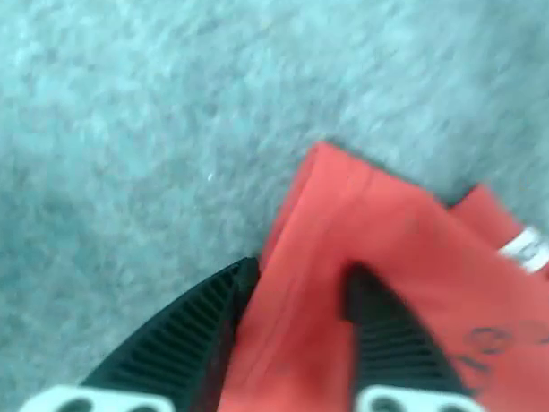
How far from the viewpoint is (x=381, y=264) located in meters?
0.123

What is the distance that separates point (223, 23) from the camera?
0.320ft

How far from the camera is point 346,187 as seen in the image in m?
0.113

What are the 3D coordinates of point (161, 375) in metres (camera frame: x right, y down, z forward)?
(-0.023, 0.035, 0.084)

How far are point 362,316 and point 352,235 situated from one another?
2.6cm

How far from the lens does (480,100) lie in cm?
10.6

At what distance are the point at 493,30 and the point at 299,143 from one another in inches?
2.21

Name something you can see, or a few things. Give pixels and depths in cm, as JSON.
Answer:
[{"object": "red shirt", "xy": [410, 251], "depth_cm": 12.1}]

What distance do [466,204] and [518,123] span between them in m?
0.026

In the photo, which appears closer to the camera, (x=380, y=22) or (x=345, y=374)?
(x=380, y=22)

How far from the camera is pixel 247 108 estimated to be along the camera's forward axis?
105 mm

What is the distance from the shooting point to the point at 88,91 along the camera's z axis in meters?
0.104

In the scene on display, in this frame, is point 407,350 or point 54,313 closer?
point 407,350

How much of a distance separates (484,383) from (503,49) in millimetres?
101

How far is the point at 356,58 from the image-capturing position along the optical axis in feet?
0.329

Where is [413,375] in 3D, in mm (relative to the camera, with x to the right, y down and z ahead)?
(29, 35, 83)

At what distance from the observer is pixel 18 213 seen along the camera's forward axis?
11.5cm
